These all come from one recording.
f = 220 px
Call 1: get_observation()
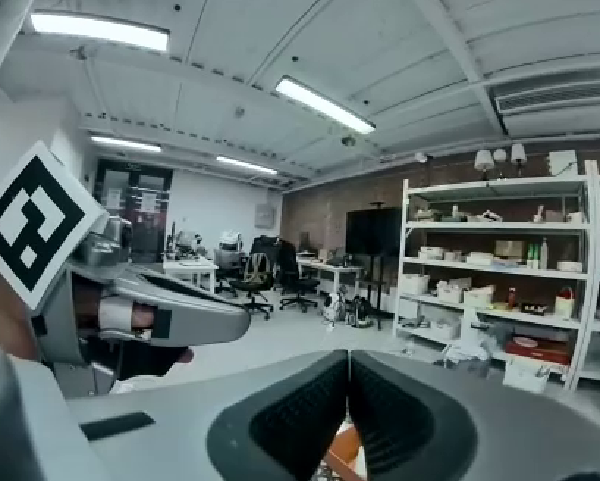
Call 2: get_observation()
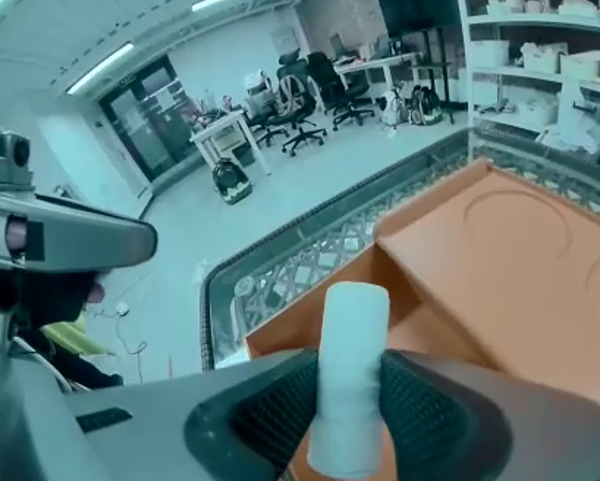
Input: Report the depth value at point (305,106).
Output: 2.35 metres
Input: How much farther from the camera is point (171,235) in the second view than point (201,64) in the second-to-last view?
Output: 0.84 metres
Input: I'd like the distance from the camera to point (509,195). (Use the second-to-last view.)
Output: 1.62 metres
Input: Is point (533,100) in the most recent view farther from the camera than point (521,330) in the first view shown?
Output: No
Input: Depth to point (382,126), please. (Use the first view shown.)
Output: 2.54 metres
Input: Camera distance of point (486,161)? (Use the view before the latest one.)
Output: 1.52 metres
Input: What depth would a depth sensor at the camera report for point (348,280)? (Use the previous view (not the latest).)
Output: 3.57 metres
